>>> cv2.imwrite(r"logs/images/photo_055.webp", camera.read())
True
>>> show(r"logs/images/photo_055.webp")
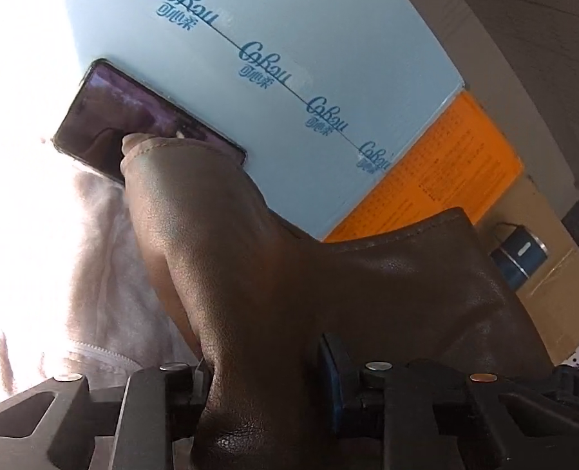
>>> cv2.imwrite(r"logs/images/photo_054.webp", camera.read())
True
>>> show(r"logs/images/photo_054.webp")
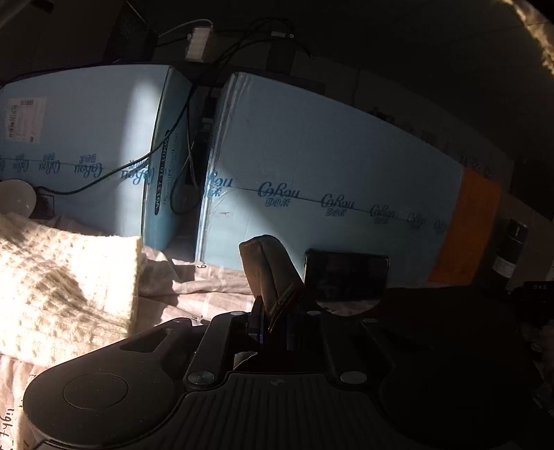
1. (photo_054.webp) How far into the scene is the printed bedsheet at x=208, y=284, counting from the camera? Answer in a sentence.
The printed bedsheet at x=208, y=284 appears at a camera distance of 0.28 m.
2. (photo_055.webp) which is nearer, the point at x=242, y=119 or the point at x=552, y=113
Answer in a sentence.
Of the point at x=242, y=119 and the point at x=552, y=113, nearest the camera position is the point at x=242, y=119.
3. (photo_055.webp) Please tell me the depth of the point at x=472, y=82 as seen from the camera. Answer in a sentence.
From the lens, the point at x=472, y=82 is about 4.42 m away.
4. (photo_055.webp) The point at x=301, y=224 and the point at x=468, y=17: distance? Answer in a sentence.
The direct distance between the point at x=301, y=224 and the point at x=468, y=17 works out to 4.42 m.
